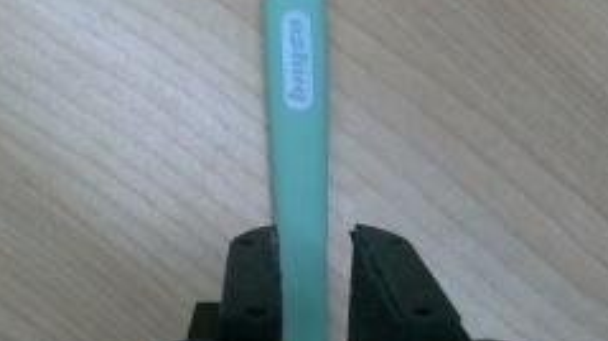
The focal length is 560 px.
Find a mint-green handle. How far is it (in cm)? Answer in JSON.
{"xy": [293, 13], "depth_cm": 13.1}
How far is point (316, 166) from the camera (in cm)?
13.0
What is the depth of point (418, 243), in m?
0.136
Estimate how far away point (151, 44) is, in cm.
13.6
